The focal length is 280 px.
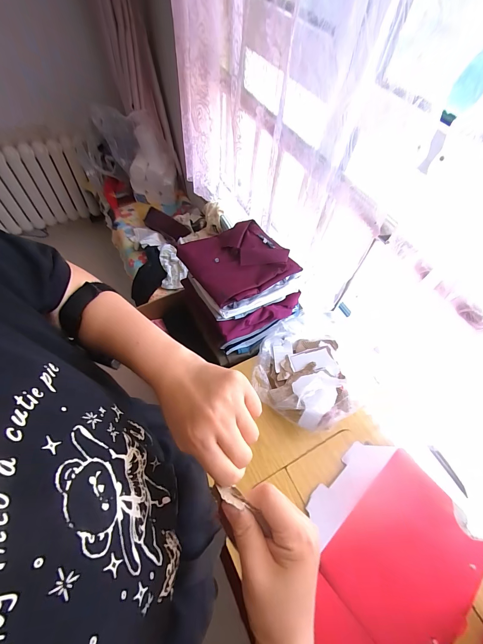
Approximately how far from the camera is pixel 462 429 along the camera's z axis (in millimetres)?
605

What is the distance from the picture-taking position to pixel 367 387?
76.9cm

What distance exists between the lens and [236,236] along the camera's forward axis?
765mm

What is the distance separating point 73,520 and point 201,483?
9.42 inches

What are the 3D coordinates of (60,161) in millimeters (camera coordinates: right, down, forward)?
(-1080, -959, 1674)

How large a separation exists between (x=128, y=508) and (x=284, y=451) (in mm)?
463

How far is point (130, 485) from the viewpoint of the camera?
0.777ft

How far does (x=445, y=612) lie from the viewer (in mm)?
509

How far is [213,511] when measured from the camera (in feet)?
1.242

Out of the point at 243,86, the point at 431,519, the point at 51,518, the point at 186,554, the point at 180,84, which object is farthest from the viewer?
the point at 180,84

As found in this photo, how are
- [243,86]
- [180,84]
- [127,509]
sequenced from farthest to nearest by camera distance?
[180,84]
[243,86]
[127,509]

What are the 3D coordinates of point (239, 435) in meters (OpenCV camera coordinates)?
(-0.002, 0.096, 0.235)

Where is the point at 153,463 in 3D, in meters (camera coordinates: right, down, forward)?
(-0.089, 0.142, 0.283)

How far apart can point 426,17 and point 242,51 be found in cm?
41.9

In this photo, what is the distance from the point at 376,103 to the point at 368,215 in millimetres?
184

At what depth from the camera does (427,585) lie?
1.734 feet

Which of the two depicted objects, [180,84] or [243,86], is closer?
[243,86]

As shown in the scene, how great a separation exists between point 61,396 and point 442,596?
2.454ft

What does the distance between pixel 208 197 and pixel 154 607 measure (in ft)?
3.801

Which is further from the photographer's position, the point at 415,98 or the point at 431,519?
the point at 431,519

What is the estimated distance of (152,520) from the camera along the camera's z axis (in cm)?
25.2

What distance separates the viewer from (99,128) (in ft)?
4.263
